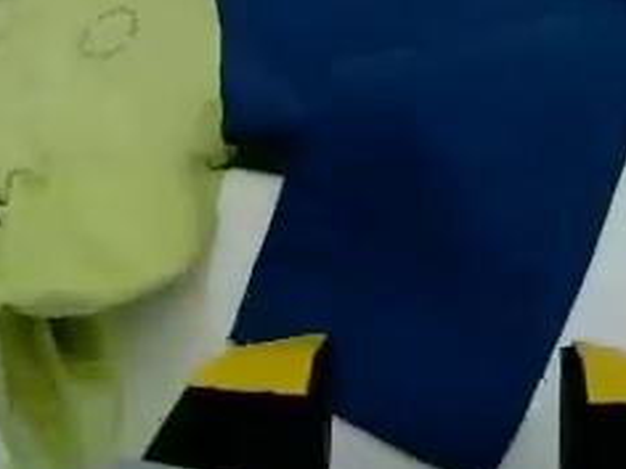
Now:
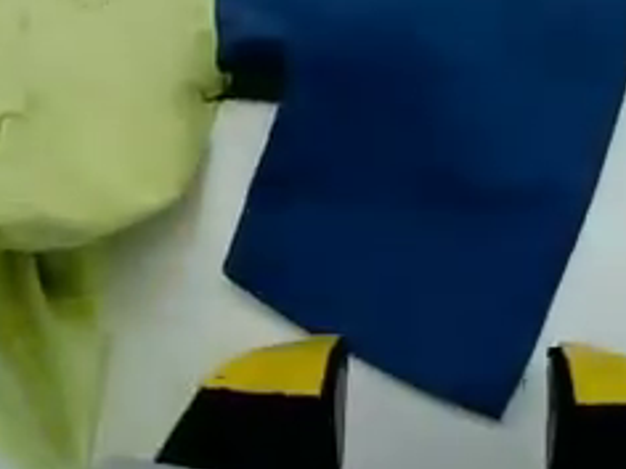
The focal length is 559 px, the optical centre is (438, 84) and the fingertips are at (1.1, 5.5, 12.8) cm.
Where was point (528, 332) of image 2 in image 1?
[519, 398]
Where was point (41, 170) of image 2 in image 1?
[52, 235]
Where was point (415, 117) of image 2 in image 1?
[415, 199]
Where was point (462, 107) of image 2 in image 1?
[461, 190]
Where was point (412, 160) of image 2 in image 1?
[411, 240]
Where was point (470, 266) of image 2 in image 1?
[463, 342]
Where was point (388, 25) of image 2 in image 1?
[391, 104]
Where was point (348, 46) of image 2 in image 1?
[352, 125]
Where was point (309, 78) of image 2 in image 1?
[314, 154]
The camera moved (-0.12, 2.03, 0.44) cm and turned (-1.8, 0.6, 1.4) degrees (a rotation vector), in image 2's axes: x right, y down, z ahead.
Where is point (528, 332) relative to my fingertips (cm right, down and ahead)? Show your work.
Same point in image 1: (519, 398)
Lens distortion: too large to triangulate
Estimated depth ≈ 13.0 cm
Right of the camera ≈ 2.3 cm
Down from the camera ≈ 6.2 cm
Offset = (right, down, depth) - fingertips = (2.3, 6.2, 13.0) - (1.1, 5.5, 12.8) = (1.2, 0.7, 0.2) cm
Between the fingers? yes
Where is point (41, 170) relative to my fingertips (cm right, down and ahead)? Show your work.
Same point in image 1: (52, 235)
Lens distortion: too large to triangulate
Estimated depth ≈ 14.7 cm
Right of the camera ≈ -12.9 cm
Down from the camera ≈ 2.8 cm
Offset = (right, down, depth) - fingertips = (-12.9, 2.8, 14.7) - (1.1, 5.5, 12.8) = (-14.0, -2.7, 1.9) cm
Between the fingers? no
